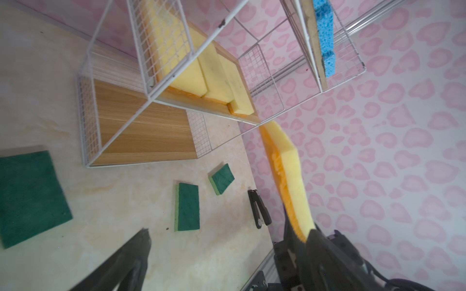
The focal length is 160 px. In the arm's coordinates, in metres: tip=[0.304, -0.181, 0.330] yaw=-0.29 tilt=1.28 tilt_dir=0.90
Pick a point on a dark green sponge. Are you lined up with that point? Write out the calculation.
Dark green sponge: at (34, 209)
Where the gripper would land if lowered straight down: (66, 261)
Error right in the image ≈ -0.068 m
Error up in the image ≈ 0.056 m
Image right, in the arm's axes = (cos(yaw), sin(yaw)) = (cos(-0.29), sin(-0.29)) = (0.958, -0.286)
Image up, in the arm's axes = (-sin(yaw), cos(yaw)) = (0.286, 0.958)
Move = error right × image right + error up × image up = -0.068 × (0.958, -0.286) + 0.056 × (0.286, 0.958) = (-0.049, 0.073) m
Goal = tip + move = (0.304, -0.181) + (-0.049, 0.073) = (0.255, -0.108) m
Length of the move = √((-0.049)² + 0.073²) = 0.088 m
Lined up (within 0.02 m)? 0.088 ≥ 0.02, so no
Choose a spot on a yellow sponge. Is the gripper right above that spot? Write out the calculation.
Yellow sponge: at (280, 149)
Where the gripper would land if lowered straight down: (66, 261)
Error right in the image ≈ 0.031 m
Error up in the image ≈ 0.060 m
Image right, in the arm's axes = (cos(yaw), sin(yaw)) = (cos(-0.29), sin(-0.29)) = (0.958, -0.286)
Image up, in the arm's axes = (-sin(yaw), cos(yaw)) = (0.286, 0.958)
Move = error right × image right + error up × image up = 0.031 × (0.958, -0.286) + 0.060 × (0.286, 0.958) = (0.047, 0.049) m
Goal = tip + move = (0.304, -0.181) + (0.047, 0.049) = (0.351, -0.132) m
Length of the move = √(0.047² + 0.049²) = 0.068 m
Lined up (within 0.02 m)? 0.068 ≥ 0.02, so no
